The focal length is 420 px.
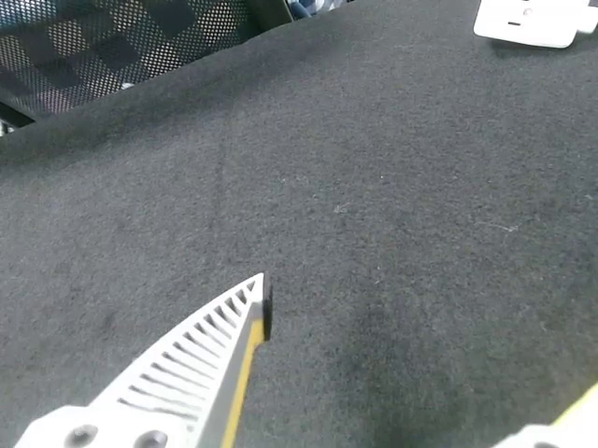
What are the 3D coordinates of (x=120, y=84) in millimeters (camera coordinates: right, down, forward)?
(-171, -137, 432)

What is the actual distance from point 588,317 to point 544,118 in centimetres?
10.2

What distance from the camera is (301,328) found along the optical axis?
166 mm

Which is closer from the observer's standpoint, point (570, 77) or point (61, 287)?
point (570, 77)

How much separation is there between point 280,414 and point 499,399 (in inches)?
2.74

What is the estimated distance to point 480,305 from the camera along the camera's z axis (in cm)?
14.8

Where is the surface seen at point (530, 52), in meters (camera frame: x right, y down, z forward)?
(0.131, -0.091, 0.231)

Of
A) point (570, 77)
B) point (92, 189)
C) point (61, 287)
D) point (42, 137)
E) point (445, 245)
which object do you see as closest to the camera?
point (445, 245)

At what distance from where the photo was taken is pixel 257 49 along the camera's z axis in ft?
1.158

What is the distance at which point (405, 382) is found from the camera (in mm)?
140

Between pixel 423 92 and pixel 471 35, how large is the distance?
0.060 meters

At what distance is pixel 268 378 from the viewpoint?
0.157 metres

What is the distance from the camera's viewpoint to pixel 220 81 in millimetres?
336

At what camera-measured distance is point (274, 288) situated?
183 millimetres

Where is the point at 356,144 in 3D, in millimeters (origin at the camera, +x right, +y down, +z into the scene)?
(36, -41, 229)

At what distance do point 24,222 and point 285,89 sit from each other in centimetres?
20.1

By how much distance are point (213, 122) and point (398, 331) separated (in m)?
0.203

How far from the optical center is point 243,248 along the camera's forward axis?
20.5cm

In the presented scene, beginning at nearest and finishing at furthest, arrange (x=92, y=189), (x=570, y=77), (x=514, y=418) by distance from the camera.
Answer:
1. (x=514, y=418)
2. (x=570, y=77)
3. (x=92, y=189)

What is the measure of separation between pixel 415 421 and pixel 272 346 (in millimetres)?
58

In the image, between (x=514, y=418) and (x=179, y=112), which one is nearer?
(x=514, y=418)

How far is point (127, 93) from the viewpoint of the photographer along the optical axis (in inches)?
15.10
